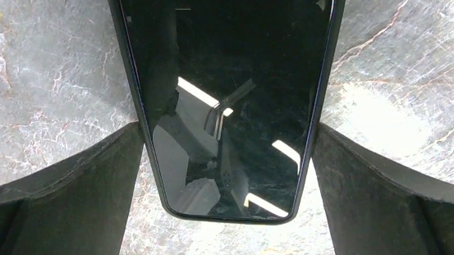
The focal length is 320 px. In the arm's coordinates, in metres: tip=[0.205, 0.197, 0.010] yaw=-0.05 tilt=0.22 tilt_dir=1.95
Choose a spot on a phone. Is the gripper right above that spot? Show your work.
Phone: at (227, 28)
Going straight down, the gripper lands at: (226, 127)
Error right in the picture ≈ 0.002 m
Error up in the picture ≈ 0.056 m
Picture right, in the arm's axes = (cos(yaw), sin(yaw)) = (cos(-0.05), sin(-0.05)) = (0.999, -0.050)
Picture up, in the arm's axes = (-sin(yaw), cos(yaw)) = (0.050, 0.999)
Move = error right × picture right + error up × picture up = 0.002 × (0.999, -0.050) + 0.056 × (0.050, 0.999) = (0.005, 0.056) m
Target = tip + move = (0.205, 0.197) + (0.005, 0.056) = (0.210, 0.253) m
Length of the move = √(0.005² + 0.056²) = 0.056 m
Lined up (within 0.02 m)? 0.056 ≥ 0.02, so no
